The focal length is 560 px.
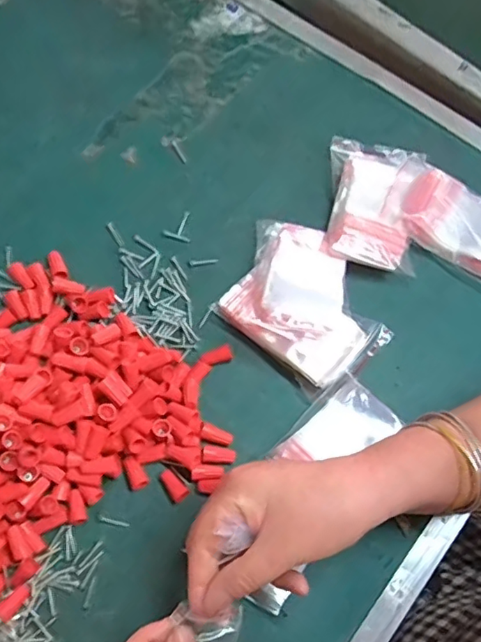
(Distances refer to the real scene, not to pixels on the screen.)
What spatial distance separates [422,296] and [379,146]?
0.453 feet

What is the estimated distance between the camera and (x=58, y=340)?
405mm

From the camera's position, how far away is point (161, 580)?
34.7 centimetres

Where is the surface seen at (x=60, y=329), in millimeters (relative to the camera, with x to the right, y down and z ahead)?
(-125, 9, 407)

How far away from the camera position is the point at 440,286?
1.405 feet

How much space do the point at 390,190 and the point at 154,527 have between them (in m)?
0.30

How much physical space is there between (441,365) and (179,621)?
25.5cm

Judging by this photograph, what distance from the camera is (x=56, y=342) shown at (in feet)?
1.33

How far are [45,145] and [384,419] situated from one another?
352mm

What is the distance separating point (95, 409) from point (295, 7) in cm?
43.3

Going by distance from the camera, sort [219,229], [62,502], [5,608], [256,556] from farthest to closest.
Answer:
[219,229] > [62,502] > [5,608] > [256,556]

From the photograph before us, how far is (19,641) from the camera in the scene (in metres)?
0.33

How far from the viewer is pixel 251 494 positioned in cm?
28.8

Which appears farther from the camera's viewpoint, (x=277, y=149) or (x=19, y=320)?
(x=277, y=149)

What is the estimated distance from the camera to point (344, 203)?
44.1 centimetres

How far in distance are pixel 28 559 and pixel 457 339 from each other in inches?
13.22

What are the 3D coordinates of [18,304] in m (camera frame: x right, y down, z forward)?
(-0.161, -0.009, 0.428)

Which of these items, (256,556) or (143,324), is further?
(143,324)

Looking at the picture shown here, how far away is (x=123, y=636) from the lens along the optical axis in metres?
0.34

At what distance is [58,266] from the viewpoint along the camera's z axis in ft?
1.46

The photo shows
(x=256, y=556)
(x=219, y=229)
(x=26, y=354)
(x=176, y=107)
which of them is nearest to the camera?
(x=256, y=556)

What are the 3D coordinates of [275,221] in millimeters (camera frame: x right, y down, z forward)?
(28, -74, 453)

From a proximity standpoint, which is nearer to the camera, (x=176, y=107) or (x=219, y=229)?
(x=219, y=229)
